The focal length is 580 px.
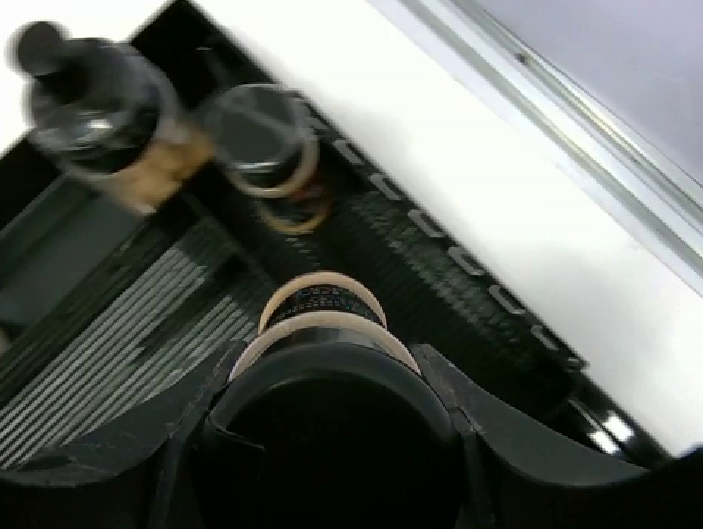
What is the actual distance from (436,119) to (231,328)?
6.86 inches

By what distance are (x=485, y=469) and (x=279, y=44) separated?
0.34 meters

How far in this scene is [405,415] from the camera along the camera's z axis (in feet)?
0.27

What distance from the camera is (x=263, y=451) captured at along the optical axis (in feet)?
0.27

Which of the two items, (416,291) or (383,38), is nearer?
(416,291)

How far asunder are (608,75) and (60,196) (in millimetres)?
348

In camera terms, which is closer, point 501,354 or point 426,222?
point 426,222

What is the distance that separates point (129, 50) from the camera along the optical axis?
0.827 feet

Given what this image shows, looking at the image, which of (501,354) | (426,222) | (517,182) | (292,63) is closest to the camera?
(426,222)

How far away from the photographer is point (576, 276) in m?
0.33

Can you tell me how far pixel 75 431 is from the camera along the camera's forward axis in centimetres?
32.0

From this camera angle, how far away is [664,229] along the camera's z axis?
1.148 ft

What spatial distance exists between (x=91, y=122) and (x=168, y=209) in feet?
0.26

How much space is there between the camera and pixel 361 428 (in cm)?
8.2

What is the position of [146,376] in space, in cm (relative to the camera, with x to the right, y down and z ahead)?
(-11.8, 6.4, 32.5)

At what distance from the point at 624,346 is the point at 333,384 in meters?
0.28

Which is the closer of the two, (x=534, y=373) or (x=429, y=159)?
(x=534, y=373)

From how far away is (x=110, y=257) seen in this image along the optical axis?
29.9 centimetres

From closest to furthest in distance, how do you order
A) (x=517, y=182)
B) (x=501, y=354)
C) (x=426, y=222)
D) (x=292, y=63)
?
(x=426, y=222) < (x=501, y=354) < (x=517, y=182) < (x=292, y=63)

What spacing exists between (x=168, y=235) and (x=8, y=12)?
215 millimetres

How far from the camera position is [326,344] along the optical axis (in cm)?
9.0

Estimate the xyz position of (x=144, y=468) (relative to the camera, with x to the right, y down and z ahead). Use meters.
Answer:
(-0.026, 0.025, 0.070)

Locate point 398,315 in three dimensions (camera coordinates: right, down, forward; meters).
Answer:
(0.026, 0.029, 0.327)
